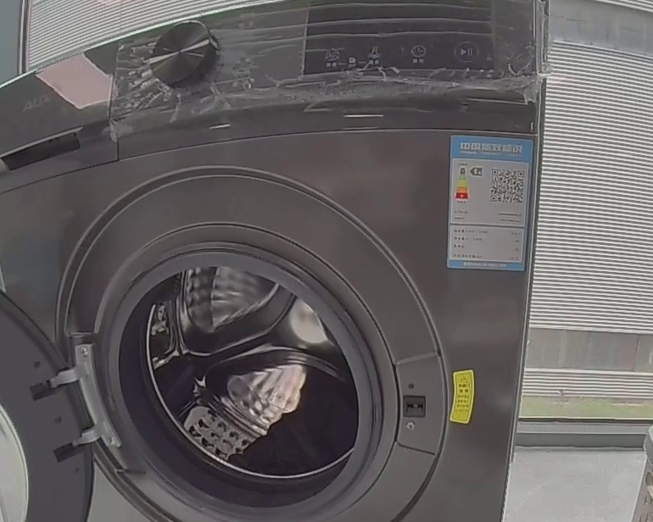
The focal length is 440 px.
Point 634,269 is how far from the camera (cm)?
That's 101.3cm.
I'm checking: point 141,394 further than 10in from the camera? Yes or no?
yes
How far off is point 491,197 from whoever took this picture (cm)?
35.7cm, roughly.
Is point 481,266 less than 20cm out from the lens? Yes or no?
no
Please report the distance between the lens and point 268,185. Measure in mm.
Roughly 405mm from the viewpoint.
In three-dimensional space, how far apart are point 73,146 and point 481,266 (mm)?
Around 411mm, point to point.
